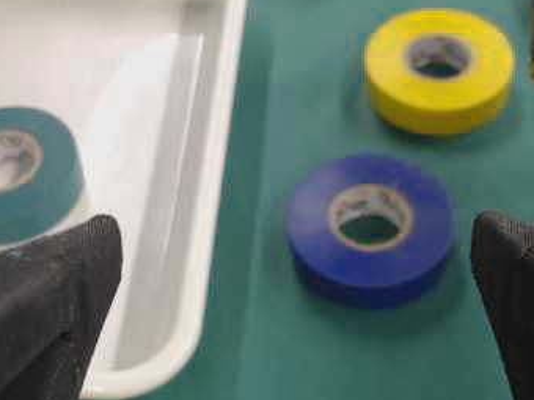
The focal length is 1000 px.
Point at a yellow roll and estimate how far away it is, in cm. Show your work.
Position in the image: (440, 66)
Edges: (366, 72), (512, 72)
Size in the image = 512 - 366 = 146 px
True size ≈ 7.2 cm
Depth = focal length × true size / size in the image = 1000 × 7.2 / 146 = 49.3 cm
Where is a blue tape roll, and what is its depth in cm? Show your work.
Position in the image: (363, 275)
Edges: (288, 232), (454, 232)
Size in the image = 454 - 288 = 166 px
True size ≈ 7.3 cm
Depth = focal length × true size / size in the image = 1000 × 7.3 / 166 = 44.0 cm
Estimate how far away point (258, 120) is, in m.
0.51
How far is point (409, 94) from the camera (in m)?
0.49
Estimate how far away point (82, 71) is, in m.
0.54
